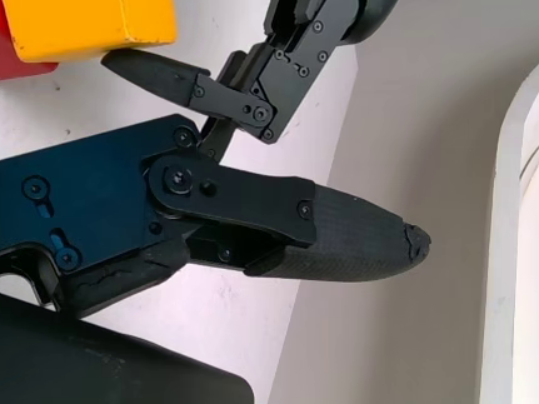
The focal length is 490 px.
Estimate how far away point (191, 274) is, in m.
0.47
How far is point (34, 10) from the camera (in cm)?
18.1
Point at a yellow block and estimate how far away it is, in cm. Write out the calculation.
Pixel: (74, 8)
Endpoints: (5, 10), (173, 10)
Apparent span = 173 − 5 = 168 px
Real span ≈ 6.5 cm
Distance = focal length × real span ÷ apparent span = 490 × 6.5 ÷ 168 = 19.0 cm
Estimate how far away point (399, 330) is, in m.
0.84
